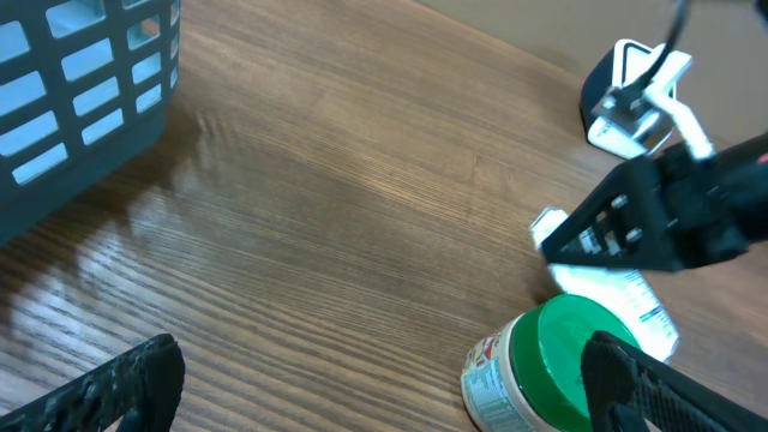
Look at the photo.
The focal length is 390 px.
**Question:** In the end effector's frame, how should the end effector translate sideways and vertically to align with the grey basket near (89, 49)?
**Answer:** 5.3 in left, then 2.5 in up

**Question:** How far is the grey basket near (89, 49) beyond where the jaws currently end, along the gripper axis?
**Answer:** ~4.7 in

